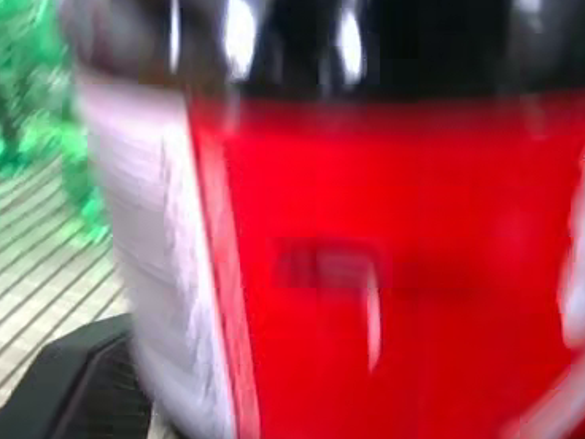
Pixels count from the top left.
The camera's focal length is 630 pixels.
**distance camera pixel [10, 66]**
Its depth is about 13.0 in.

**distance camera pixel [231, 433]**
Its depth is about 2.4 in.

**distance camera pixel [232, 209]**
Its depth is about 2.1 in.

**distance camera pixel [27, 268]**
Its depth is about 12.9 in.

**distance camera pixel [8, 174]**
Its depth is about 15.3 in.

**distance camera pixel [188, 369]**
Its depth is about 2.4 in.

